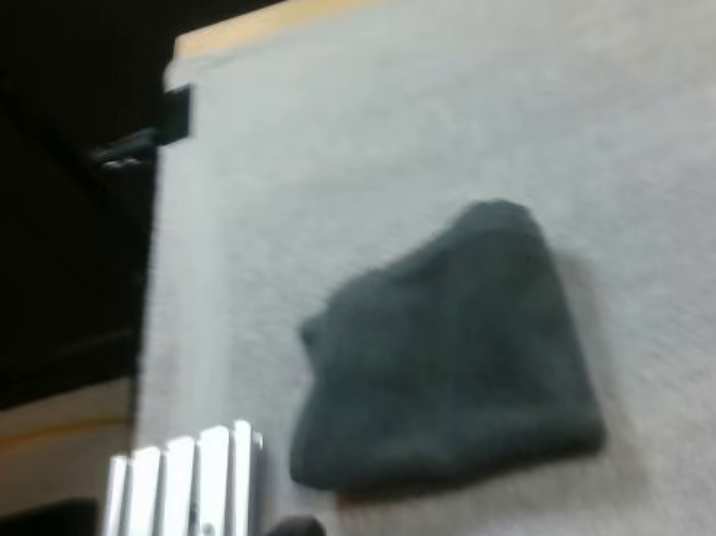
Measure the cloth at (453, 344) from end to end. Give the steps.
True span ≈ 12.1 cm
Edges: (317, 374), (571, 319)
Span in pixels = √((571 − 317)² + (374 − 319)²) = 260 px
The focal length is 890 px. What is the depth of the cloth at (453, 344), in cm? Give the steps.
Distance = focal length × true span / span in pixels = 890 × 12.1 / 260 = 41.4 cm
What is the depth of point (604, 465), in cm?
39.1
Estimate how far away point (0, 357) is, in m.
1.47
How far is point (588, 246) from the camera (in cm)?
47.7
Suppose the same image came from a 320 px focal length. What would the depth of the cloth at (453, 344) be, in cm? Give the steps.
Distance = focal length × true span / span in pixels = 320 × 12.1 / 260 = 14.9 cm
